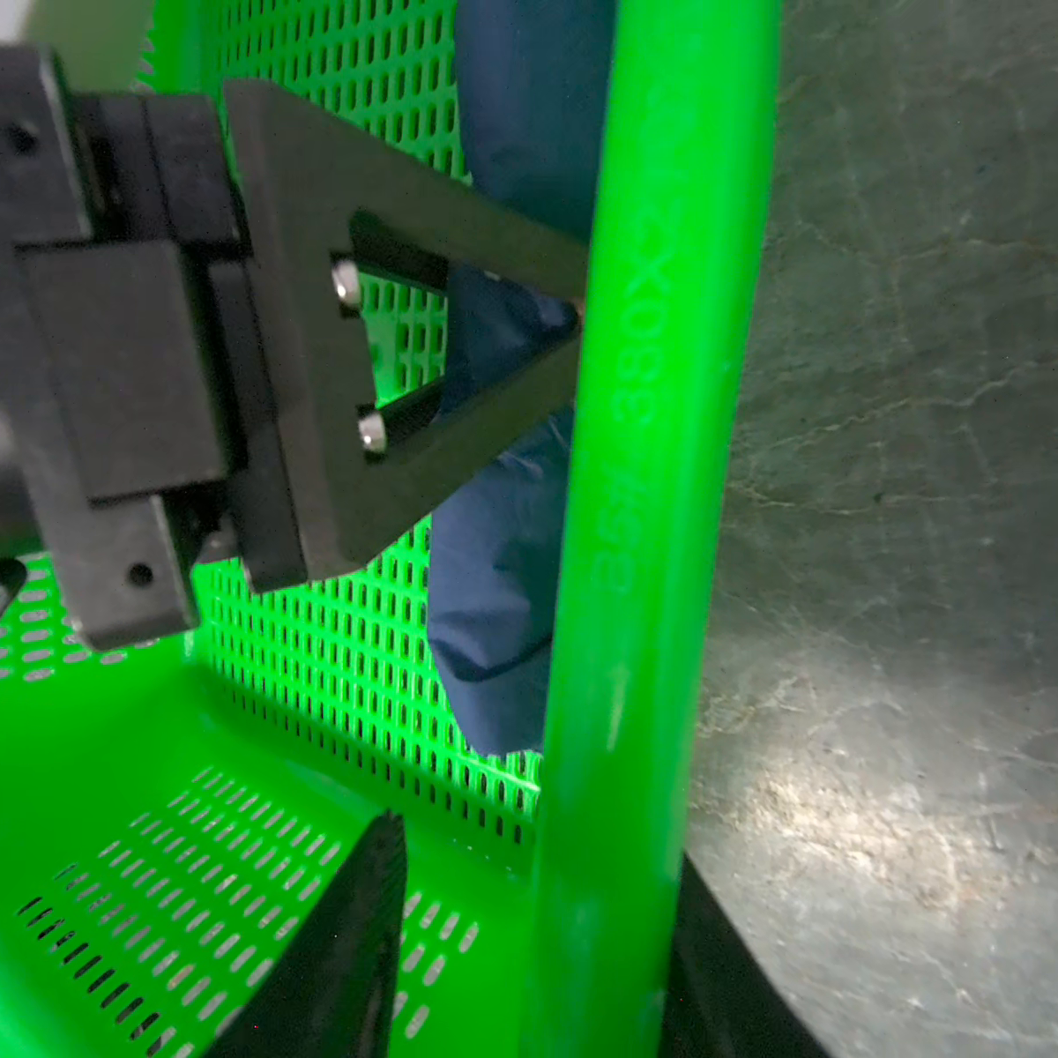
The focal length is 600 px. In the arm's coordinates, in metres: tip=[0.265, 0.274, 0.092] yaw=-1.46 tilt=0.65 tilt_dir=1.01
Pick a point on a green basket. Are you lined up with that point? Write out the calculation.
Green basket: pixel (126, 806)
Where the gripper would land if lowered vertically: (656, 686)
Error right in the image ≈ -0.179 m
Error up in the image ≈ -0.060 m
Image right, in the arm's axes = (cos(yaw), sin(yaw)) = (cos(-1.46), sin(-1.46)) = (0.111, -0.994)
Image up, in the arm's axes = (-sin(yaw), cos(yaw)) = (0.994, 0.111)
Move = error right × image right + error up × image up = -0.179 × (0.111, -0.994) + (-0.060) × (0.994, 0.111) = (-0.080, 0.171) m
New position = tip + move = (0.265, 0.274) + (-0.080, 0.171) = (0.185, 0.445) m
Distance to move = √((-0.080)² + 0.171²) = 0.189 m
Lined up (within 0.02 m)? 0.189 ≥ 0.02, so no
